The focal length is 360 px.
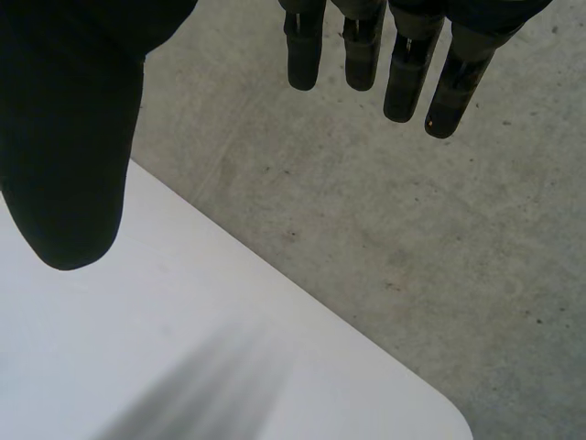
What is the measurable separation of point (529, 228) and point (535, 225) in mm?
10

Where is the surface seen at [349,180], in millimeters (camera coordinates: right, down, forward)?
(109, -68, 663)

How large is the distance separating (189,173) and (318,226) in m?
0.28

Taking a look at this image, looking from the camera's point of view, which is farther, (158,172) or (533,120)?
(158,172)

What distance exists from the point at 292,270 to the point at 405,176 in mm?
275

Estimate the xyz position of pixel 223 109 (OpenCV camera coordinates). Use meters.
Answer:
(-0.129, -0.211, 0.708)

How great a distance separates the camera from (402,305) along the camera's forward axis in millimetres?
663

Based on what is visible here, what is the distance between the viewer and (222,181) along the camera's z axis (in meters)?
0.73

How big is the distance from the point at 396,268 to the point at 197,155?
44.6cm

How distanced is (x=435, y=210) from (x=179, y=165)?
1.654ft

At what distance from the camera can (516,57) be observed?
1.889ft

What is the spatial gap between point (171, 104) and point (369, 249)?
19.23 inches

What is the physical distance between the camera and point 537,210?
59.2 centimetres

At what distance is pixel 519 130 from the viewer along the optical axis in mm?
586

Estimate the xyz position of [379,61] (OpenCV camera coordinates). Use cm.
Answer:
(15.7, -27.0, 62.6)

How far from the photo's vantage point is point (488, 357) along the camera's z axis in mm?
635

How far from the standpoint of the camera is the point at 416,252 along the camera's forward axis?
647 millimetres

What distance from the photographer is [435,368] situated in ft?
2.17

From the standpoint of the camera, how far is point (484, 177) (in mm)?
607
